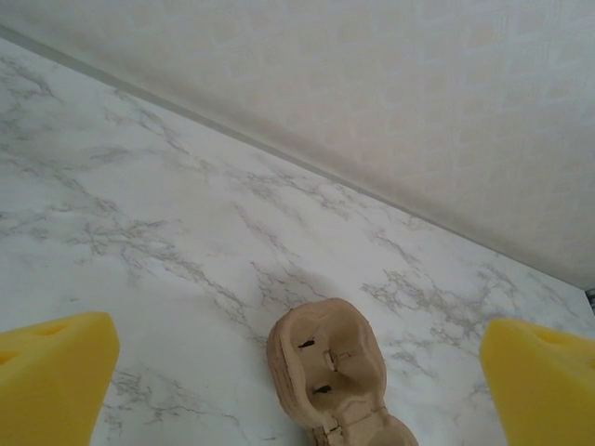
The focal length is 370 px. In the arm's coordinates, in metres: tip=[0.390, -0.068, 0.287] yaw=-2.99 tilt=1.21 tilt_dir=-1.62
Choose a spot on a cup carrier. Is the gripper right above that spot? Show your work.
Cup carrier: pixel (328, 362)
Going straight down, the gripper lands at: (144, 437)
Error right in the picture ~ 0.156 m
Error up in the picture ~ 0.072 m
Picture right, in the arm's axes = (cos(yaw), sin(yaw)) = (cos(-2.99), sin(-2.99)) = (-0.989, -0.151)
Picture up, in the arm's axes = (-sin(yaw), cos(yaw)) = (0.151, -0.989)
Move = error right * picture right + error up * picture up = 0.156 * (-0.989, -0.151) + 0.072 * (0.151, -0.989) = (-0.143, -0.095) m
New position = tip + move = (0.390, -0.068) + (-0.143, -0.095) = (0.247, -0.163) m
Length of the move = sqrt((-0.143)**2 + (-0.095)**2) = 0.172 m
Lined up (within 0.02 m)? 0.172 >= 0.02, so no
